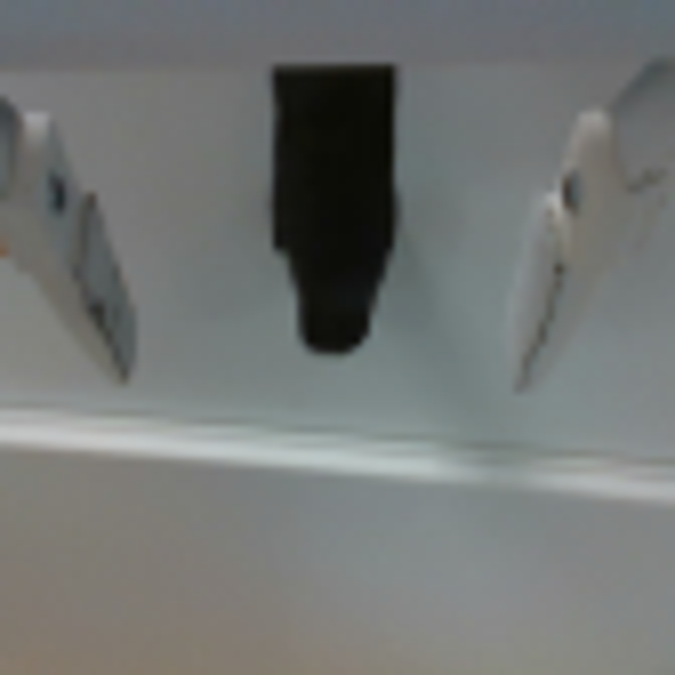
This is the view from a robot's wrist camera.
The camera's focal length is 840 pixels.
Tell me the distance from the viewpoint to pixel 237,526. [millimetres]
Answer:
370 millimetres.
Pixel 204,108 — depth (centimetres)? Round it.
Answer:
28 centimetres.
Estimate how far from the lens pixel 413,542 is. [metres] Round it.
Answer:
0.36 metres.
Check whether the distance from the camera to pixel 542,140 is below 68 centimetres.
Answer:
Yes.
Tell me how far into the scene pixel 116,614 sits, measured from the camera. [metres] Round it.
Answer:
0.42 metres.
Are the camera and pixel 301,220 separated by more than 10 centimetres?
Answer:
Yes.
